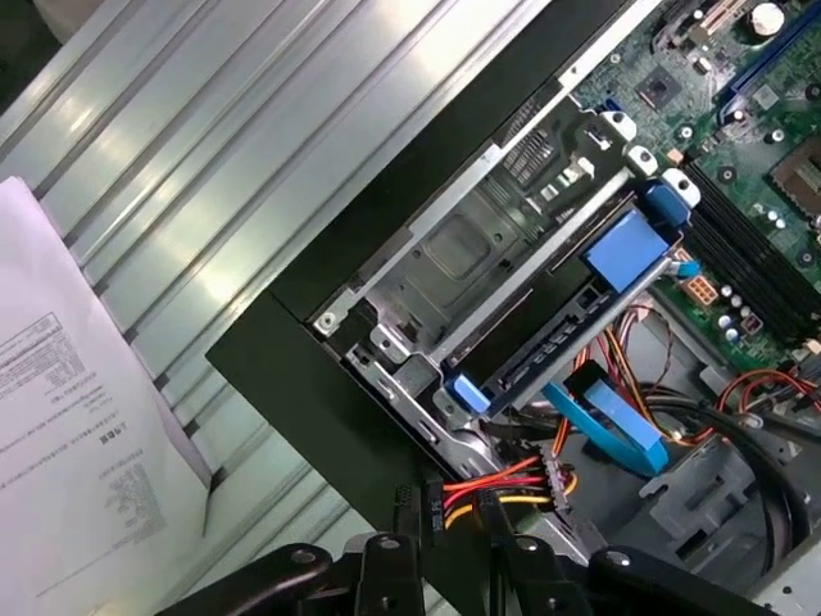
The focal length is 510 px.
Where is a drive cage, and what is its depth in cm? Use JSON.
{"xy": [449, 257], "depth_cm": 35.4}
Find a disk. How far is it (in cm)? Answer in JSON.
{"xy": [552, 344], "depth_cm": 20.6}
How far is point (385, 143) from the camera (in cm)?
35.2
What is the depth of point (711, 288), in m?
0.323
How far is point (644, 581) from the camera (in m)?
0.098
